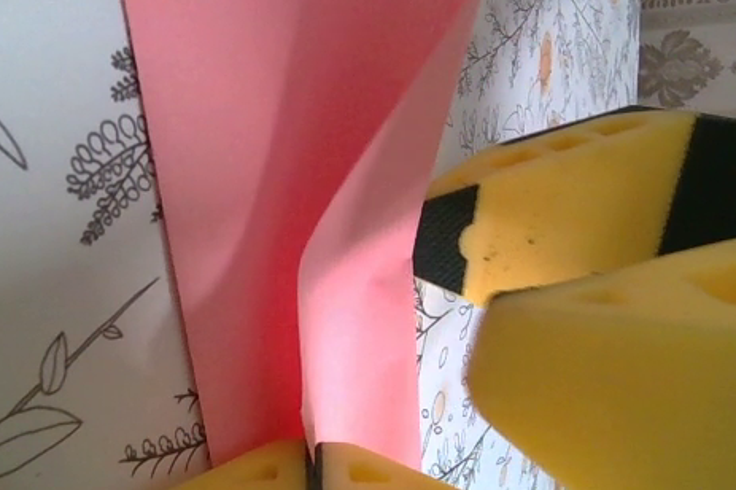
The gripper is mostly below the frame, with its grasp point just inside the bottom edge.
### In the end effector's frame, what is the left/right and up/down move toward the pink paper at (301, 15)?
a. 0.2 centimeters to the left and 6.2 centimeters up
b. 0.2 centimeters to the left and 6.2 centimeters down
a.

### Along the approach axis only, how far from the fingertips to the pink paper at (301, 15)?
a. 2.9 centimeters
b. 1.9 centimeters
a.

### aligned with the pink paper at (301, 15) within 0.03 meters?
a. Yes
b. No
b.

